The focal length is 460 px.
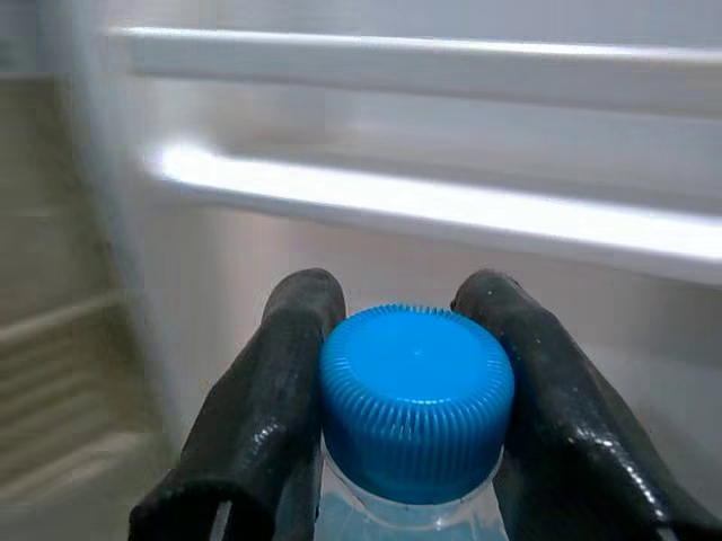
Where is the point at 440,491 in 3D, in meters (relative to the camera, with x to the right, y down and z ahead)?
(0.011, 0.032, 0.064)

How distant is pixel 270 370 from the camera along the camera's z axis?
0.062 m

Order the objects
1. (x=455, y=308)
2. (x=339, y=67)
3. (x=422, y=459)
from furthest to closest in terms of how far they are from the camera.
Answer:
(x=339, y=67), (x=455, y=308), (x=422, y=459)

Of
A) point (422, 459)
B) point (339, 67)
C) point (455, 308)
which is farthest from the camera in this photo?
point (339, 67)

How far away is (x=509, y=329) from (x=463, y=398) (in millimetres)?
18

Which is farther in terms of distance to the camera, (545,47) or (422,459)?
(545,47)

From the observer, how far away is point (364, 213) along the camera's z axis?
165mm

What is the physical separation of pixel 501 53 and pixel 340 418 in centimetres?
10.9

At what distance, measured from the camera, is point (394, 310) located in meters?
0.078

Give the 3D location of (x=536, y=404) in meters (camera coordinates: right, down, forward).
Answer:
(0.023, 0.019, 0.061)

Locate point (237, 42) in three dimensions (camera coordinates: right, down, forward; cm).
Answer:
(-4.1, -7.4, 15.1)

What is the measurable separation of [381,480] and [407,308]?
27 mm

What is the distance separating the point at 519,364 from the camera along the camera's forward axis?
0.067 meters

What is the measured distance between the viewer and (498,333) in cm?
7.5

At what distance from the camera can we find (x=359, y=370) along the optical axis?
65 mm

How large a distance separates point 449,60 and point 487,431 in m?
0.107

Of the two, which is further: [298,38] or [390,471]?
[298,38]

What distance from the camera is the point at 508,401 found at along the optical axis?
64mm

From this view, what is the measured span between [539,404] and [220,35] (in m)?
0.150

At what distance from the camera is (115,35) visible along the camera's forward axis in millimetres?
162

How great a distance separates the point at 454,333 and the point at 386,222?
3.73 inches

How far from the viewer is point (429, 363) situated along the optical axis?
6.6 centimetres

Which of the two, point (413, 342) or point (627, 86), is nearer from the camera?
point (413, 342)
